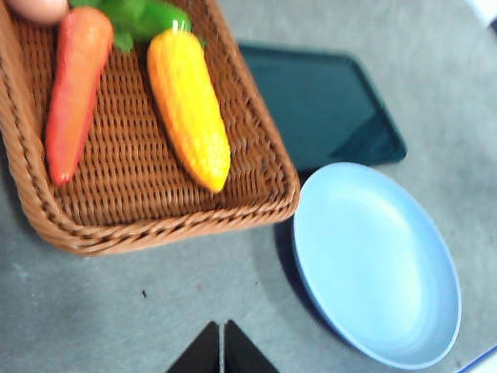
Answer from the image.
wrist-cam vertical offset from the gripper's centerline to the corn at pixel (x=188, y=107) ... Up: 4.2 cm
fingertips → the blue plate at pixel (x=377, y=262) ... 35.2 cm
alignment offset from the tool axis to the black tray at pixel (x=320, y=105) ... Right: 11.2 cm, up: 3.0 cm
alignment offset from the tool axis to the green vegetable at pixel (x=139, y=16) ... Left: 7.0 cm, up: 11.0 cm
sideways and up-down TCP shift to the carrot at pixel (x=74, y=90) ... Left: 10.3 cm, up: 5.5 cm
